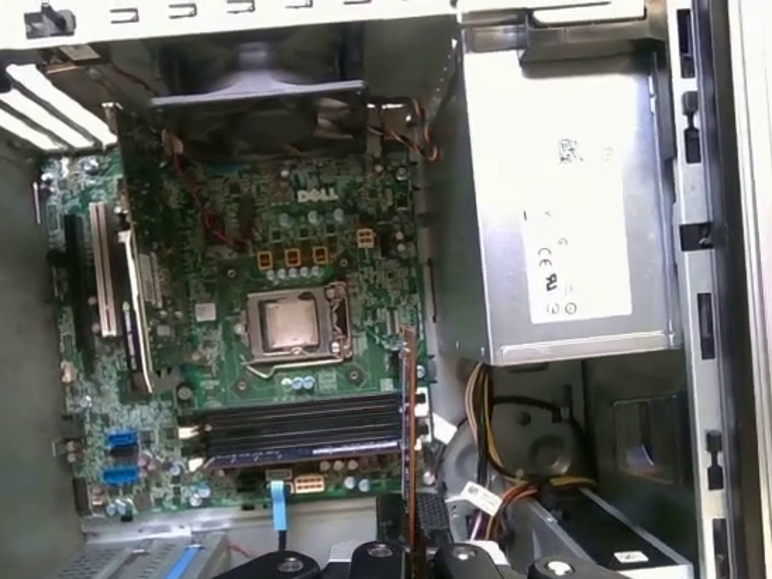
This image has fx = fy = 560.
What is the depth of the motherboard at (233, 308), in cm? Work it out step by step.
Actual size ≈ 24.3 cm
Edges: (58, 320), (421, 296)
Size in pixels = √((421 - 58)² + (320 - 296)²) = 364 px
Distance from the camera = focal length × actual size / size in pixels = 560 × 24.3 / 364 = 37.4 cm
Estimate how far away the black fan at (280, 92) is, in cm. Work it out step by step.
Actual size ≈ 8.6 cm
Edges: (152, 103), (363, 86)
Size in pixels = √((363 - 152)² + (103 - 86)²) = 212 px
Distance from the camera = focal length × actual size / size in pixels = 560 × 8.6 / 212 = 22.7 cm
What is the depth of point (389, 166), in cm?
36.9
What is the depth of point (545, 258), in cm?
23.0
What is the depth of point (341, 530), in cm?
39.3
